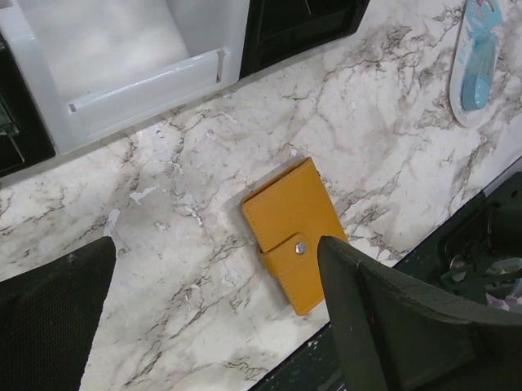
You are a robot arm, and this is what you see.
**Question:** To look directly at the white bin at column 121, row 59, should a person sharing the camera's viewpoint turn left or right?
**Answer:** left

**Question:** If only the left half of the picture were blacked out, would the white bin at column 121, row 59 be mostly blacked out too?
**Answer:** yes

